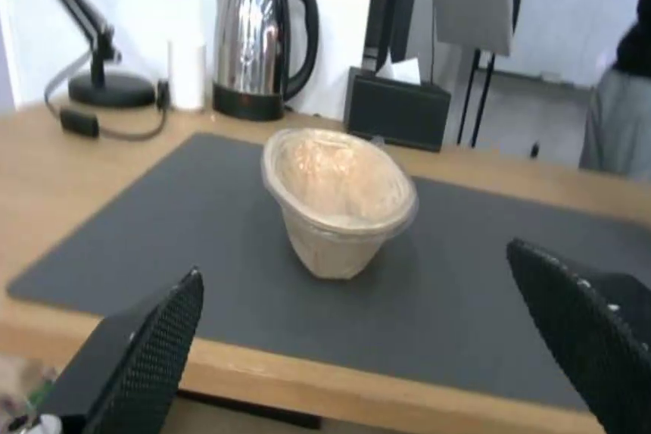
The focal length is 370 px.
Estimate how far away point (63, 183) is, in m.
0.38
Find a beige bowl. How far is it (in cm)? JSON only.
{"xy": [346, 198], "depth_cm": 40.3}
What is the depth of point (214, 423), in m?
1.11
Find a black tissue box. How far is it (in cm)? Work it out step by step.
Location: (404, 113)
Edges: (346, 100), (445, 120)
Size in pixels = sqrt((445 - 346)^2 + (120 - 100)^2) = 101 px
True size ≈ 19.9 cm
Depth = focal length * true size / size in pixels = 370 * 19.9 / 101 = 72.9 cm
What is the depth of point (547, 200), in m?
0.61
